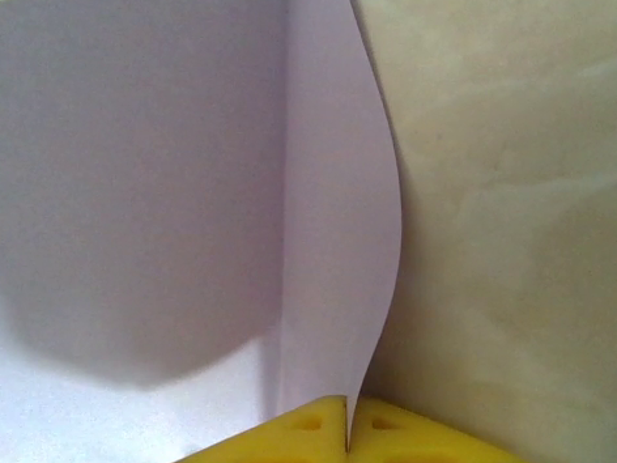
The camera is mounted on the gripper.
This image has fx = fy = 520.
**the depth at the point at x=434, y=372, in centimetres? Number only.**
8.1

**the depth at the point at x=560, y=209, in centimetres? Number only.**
6.2

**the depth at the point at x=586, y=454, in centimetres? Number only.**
6.5

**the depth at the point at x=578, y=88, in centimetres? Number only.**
5.8

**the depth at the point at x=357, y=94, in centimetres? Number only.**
8.2

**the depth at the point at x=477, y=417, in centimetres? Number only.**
7.6

